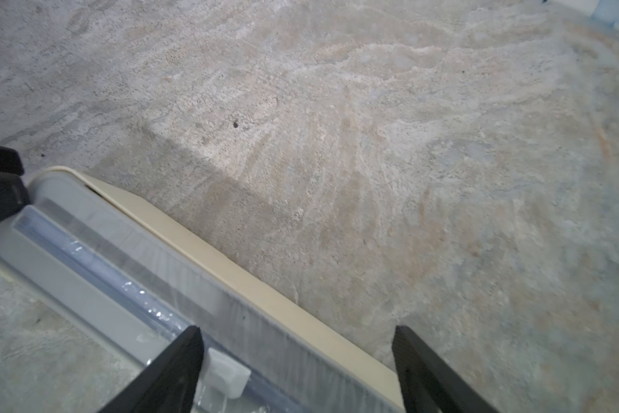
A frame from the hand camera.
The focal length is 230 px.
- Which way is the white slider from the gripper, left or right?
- Left
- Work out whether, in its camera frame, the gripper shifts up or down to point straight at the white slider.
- Down
